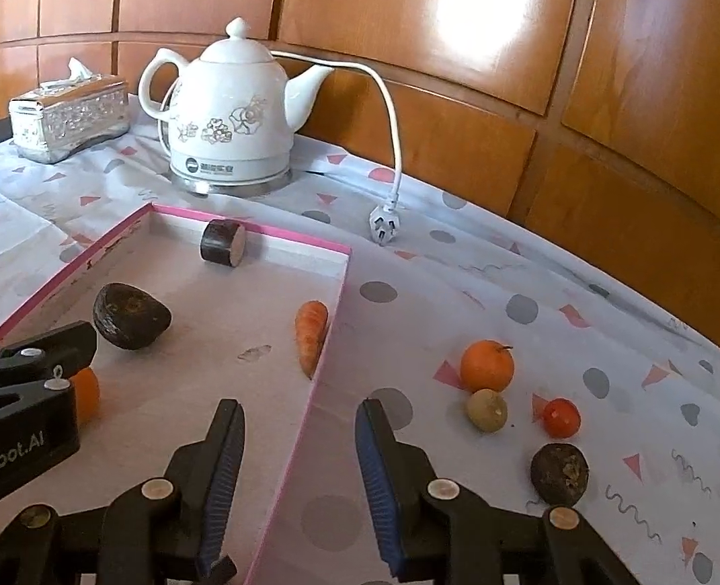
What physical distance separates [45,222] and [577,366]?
51.3 cm

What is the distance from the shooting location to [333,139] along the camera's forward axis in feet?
1.718

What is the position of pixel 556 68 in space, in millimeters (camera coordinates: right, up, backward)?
(228, 246, -375)

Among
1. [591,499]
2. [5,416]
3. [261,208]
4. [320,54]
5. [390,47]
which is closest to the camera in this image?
[5,416]

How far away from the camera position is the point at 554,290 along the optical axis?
0.411m

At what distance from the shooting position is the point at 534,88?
397 mm

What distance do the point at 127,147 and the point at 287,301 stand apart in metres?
0.390

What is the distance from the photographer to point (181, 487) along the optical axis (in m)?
0.072

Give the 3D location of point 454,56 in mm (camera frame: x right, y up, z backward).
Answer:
(118, 271, -415)

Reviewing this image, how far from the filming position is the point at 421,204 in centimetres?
47.8

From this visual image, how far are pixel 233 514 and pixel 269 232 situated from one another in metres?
0.221

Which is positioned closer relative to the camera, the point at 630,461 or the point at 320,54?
the point at 630,461

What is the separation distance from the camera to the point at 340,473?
0.199 metres

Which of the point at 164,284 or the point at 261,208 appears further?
the point at 261,208

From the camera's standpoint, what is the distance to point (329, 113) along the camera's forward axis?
0.508 m

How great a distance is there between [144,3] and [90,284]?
1.933 ft

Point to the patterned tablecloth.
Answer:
(645, 503)

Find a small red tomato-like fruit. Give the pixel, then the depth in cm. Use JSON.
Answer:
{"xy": [561, 417], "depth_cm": 25.5}

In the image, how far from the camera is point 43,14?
598 millimetres
